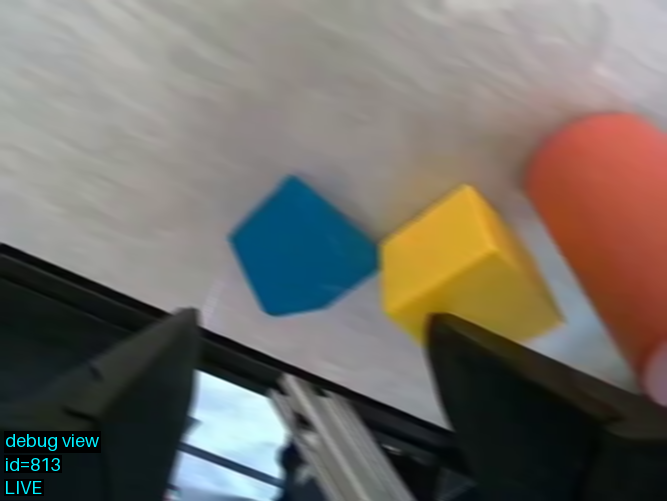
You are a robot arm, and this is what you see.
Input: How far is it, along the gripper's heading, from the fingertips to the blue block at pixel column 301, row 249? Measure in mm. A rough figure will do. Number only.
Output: 16
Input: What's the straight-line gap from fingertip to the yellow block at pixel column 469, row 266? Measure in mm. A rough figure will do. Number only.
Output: 37
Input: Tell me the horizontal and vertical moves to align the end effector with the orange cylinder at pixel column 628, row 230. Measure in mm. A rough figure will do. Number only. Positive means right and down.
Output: [+51, -32]
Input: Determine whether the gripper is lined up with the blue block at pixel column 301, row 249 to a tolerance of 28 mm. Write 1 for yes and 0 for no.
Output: 1
